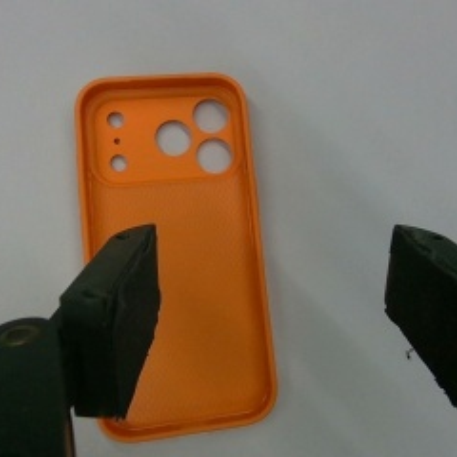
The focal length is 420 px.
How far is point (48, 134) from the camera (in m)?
0.19
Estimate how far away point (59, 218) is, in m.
0.18
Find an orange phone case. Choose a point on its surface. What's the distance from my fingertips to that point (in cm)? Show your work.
Where the fingertips would meet: at (270, 252), depth ≈ 11.2 cm
Orange phone case: at (208, 383), depth ≈ 17.8 cm
Forward = object depth - fingertip depth = 17.8 - 11.2 = 6.6 cm
Right of the fingertips ≈ -2.1 cm
Down from the fingertips ≈ 6.1 cm
Total distance = √(forward² + right² + down²) = √(6.6² + (-2.1)² + 6.1²) = 9.2 cm
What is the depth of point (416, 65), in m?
0.21
